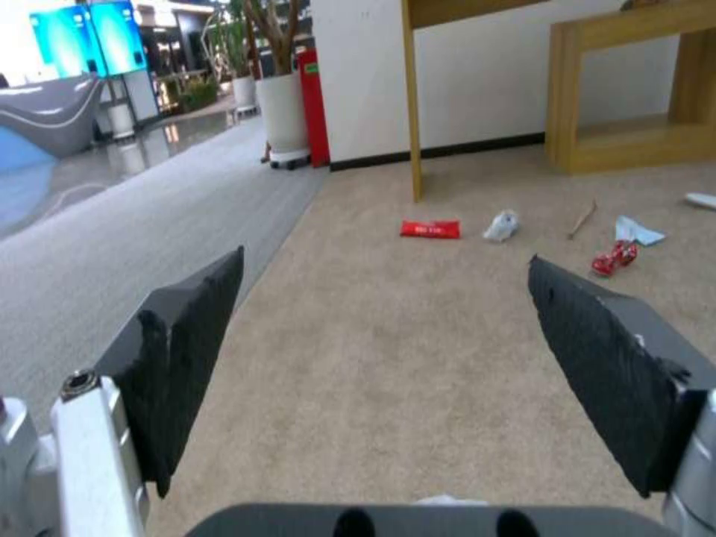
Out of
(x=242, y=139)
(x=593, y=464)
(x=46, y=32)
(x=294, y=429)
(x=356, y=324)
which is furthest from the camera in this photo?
(x=46, y=32)

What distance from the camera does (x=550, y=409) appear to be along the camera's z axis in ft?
2.250

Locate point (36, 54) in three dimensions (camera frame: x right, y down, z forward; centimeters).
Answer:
(-486.6, -240.9, 539.6)

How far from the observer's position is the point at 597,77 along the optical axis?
1878 millimetres

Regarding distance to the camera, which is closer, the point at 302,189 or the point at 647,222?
the point at 647,222

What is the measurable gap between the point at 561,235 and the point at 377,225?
26.50 inches

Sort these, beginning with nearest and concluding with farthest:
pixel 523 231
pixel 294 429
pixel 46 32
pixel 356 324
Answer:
1. pixel 294 429
2. pixel 356 324
3. pixel 523 231
4. pixel 46 32

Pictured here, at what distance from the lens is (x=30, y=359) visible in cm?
113.0

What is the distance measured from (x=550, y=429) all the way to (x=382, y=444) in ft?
0.991

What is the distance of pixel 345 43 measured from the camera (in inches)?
81.15

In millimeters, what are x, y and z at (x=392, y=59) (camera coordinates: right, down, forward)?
(184, -883, 2042)

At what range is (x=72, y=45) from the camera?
18.729 feet

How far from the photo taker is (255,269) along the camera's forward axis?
1.378 meters

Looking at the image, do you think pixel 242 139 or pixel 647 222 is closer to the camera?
pixel 647 222

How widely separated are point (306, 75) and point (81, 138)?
525.3cm

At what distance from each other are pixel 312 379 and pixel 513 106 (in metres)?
1.726

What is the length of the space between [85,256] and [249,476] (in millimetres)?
1693

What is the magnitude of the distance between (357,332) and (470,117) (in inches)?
58.24

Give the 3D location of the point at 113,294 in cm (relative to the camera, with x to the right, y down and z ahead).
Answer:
(-96.3, 7.6, 140.8)

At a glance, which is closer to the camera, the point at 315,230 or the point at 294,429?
the point at 294,429

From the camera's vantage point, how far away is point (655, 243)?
41.21 inches

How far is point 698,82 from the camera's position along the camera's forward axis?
1.590 meters

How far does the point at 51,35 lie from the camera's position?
5541 millimetres
